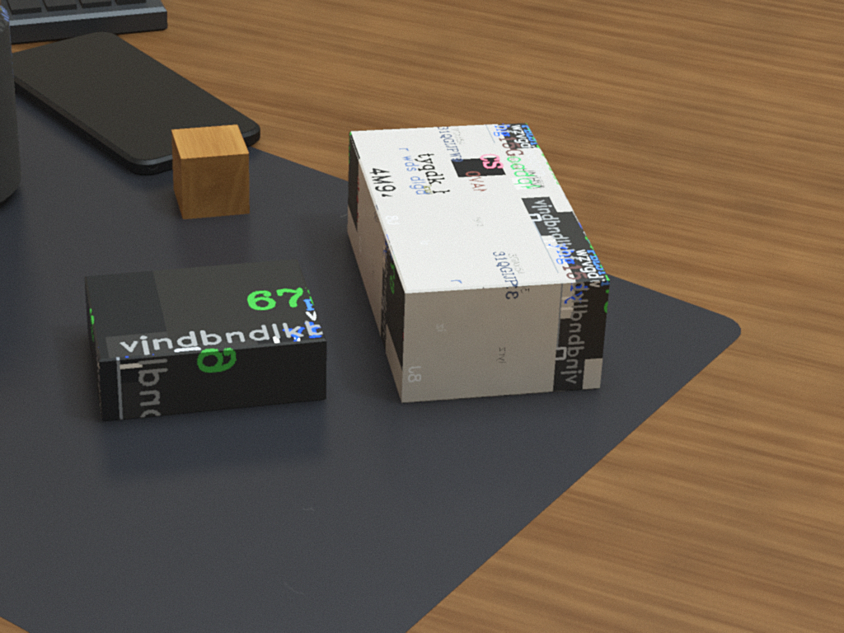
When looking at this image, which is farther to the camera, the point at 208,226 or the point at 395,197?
the point at 208,226

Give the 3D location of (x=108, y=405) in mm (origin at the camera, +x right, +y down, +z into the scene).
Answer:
(-119, 34, 753)

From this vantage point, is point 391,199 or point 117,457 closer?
point 117,457

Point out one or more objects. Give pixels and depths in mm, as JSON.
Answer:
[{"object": "box", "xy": [474, 263], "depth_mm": 769}]

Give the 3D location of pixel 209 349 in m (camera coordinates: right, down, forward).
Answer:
(-0.081, 0.012, 0.751)

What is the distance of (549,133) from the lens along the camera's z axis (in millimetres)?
991

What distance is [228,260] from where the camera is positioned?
86.9 cm

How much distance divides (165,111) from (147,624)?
383mm

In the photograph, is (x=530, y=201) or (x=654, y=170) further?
(x=654, y=170)

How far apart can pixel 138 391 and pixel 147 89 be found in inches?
11.33

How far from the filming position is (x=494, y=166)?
84.2 cm

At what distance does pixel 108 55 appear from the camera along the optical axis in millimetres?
1035

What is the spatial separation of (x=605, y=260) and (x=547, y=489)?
0.179m

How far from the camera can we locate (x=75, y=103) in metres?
0.983

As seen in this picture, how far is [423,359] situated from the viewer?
76.5cm

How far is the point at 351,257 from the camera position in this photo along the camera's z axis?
874 millimetres

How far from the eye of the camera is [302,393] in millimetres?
770

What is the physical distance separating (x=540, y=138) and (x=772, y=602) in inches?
14.42
